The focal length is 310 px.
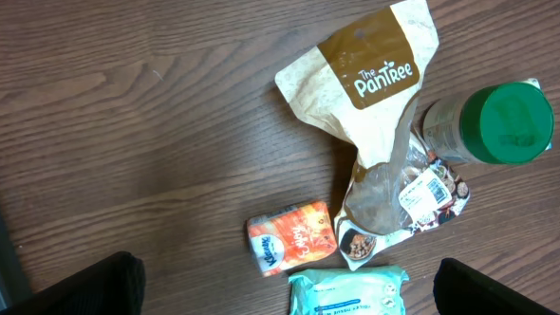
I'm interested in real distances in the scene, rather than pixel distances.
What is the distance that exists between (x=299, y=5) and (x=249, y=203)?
0.20m

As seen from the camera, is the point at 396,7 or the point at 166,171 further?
the point at 166,171

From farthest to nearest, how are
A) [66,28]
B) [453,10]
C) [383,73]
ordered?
[453,10]
[66,28]
[383,73]

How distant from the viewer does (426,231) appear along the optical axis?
32.1 centimetres

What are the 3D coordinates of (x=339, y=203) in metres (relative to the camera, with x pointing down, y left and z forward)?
(0.047, -0.061, 0.313)

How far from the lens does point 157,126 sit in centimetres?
29.4

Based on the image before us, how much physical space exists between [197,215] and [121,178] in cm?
7.9

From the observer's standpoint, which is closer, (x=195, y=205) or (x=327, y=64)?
(x=327, y=64)

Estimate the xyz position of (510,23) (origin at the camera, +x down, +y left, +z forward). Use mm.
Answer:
(-145, -249, 326)

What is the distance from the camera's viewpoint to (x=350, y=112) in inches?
9.09

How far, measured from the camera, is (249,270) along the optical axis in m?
0.30

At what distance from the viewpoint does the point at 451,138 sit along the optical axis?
0.27 meters

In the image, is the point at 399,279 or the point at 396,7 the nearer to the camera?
the point at 396,7

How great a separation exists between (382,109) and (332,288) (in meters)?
0.17

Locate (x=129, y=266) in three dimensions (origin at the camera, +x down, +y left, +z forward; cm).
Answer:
(3.2, 4.4, 9.1)

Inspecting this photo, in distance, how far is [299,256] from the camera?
281 millimetres

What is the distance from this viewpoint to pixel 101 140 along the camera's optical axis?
29.0 centimetres

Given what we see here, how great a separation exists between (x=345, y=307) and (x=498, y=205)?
20.3 centimetres

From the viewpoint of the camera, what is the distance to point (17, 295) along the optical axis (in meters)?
0.26

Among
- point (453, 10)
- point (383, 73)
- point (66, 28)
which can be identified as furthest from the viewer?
point (453, 10)

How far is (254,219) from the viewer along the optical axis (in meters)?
0.29

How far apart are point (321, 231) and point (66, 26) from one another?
300 millimetres

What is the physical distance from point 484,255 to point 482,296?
1.047 feet
